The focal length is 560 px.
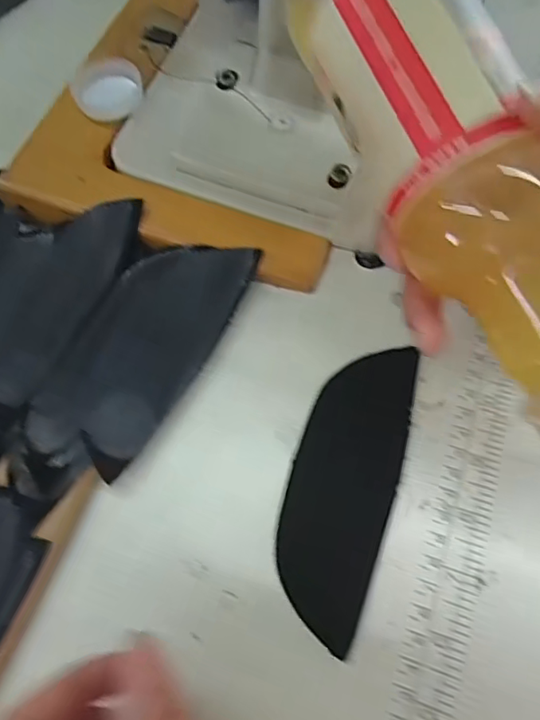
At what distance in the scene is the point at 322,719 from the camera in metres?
0.21

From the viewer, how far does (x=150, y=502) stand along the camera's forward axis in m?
0.25

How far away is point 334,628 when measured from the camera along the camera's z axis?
8.76 inches

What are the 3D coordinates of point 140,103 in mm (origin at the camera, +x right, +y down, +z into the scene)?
(-77, -152, 329)

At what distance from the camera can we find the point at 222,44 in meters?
0.35

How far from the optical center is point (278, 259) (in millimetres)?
296

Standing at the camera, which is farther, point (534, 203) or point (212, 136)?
point (212, 136)

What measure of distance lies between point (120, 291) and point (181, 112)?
0.12 meters

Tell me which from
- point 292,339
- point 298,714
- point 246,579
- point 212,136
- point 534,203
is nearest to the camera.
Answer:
point 534,203

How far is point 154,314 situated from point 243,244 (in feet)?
0.20

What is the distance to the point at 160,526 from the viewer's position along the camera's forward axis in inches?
9.65

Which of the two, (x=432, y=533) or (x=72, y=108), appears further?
(x=72, y=108)

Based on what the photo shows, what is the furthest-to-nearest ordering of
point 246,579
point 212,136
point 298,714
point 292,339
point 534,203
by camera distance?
point 212,136, point 292,339, point 246,579, point 298,714, point 534,203

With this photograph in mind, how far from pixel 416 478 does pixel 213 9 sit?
0.32 m

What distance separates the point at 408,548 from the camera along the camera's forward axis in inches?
9.22

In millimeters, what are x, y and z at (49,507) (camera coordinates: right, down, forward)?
(-98, 66, 247)

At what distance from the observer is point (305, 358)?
0.911 ft

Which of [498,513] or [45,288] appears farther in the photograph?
[45,288]

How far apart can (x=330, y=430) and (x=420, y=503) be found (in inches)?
2.01

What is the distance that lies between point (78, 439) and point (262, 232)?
5.62 inches

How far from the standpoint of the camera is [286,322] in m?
0.29

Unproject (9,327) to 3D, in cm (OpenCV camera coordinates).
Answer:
(-13.5, -1.7, 28.8)

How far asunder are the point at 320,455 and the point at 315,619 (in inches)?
2.70
